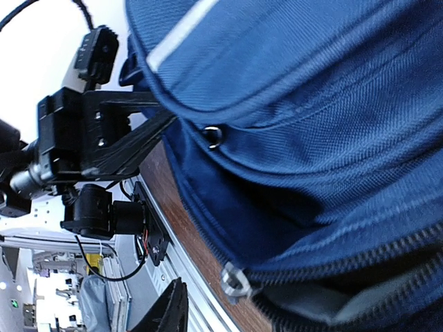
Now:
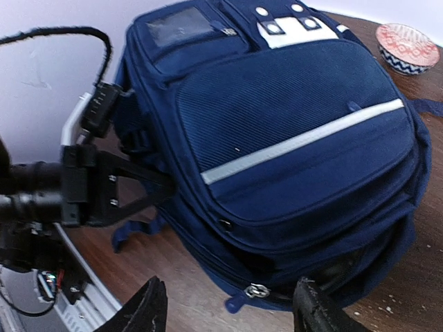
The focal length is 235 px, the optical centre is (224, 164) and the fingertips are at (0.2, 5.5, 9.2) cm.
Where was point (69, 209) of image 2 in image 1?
[43, 161]
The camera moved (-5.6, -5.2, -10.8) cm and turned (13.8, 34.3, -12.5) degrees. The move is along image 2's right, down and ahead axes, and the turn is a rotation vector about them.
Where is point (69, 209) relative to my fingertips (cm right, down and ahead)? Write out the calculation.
Same point in image 1: (43, 161)
Lens distortion: too large to triangulate
Depth by eye: about 14.8 cm
Right of the camera: about -11.7 cm
Down from the camera: about 3.4 cm
Offset = (right, down, depth) - fingertips = (-11.7, 3.4, 14.8) - (0.2, 5.5, 9.2) = (-11.9, -2.1, 5.6) cm
Between the fingers? no
